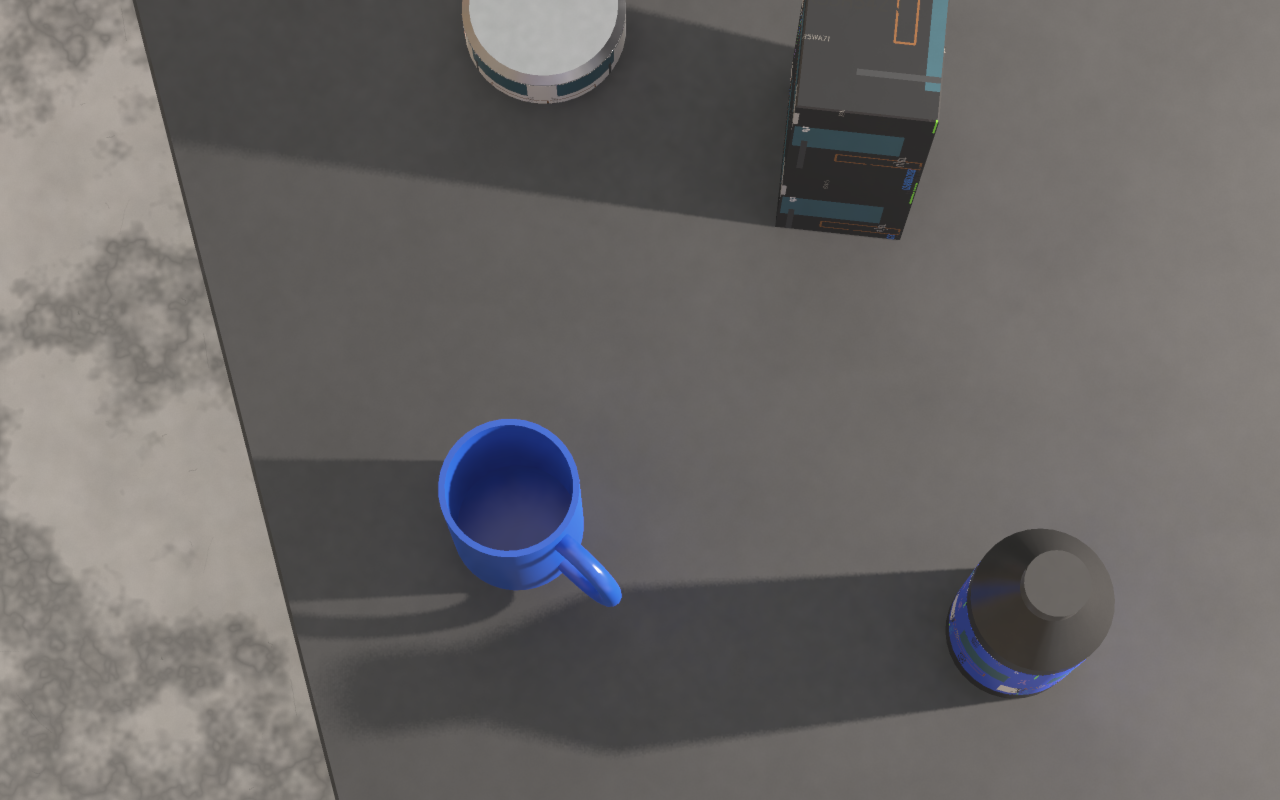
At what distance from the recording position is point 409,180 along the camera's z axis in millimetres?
1341

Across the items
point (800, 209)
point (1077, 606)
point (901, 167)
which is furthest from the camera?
point (800, 209)

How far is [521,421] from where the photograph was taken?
1.214m

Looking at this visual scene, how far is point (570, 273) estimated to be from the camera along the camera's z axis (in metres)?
1.329

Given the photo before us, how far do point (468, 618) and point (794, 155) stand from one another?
0.929ft

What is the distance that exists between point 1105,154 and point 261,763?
91.0 cm

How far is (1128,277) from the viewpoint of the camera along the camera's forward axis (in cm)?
132.8

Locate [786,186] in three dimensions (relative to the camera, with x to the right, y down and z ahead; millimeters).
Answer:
(72, -105, 1269)

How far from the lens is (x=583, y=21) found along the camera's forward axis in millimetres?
1324

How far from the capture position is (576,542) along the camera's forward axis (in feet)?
3.983

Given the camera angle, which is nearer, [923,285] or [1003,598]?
[1003,598]

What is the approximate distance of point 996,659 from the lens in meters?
1.193

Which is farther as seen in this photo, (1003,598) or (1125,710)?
(1125,710)

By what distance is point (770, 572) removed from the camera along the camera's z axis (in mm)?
1291

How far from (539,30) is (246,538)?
0.784 meters

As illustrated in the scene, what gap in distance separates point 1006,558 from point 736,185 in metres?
0.272

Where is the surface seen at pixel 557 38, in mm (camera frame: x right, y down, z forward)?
(-42, -186, 1322)

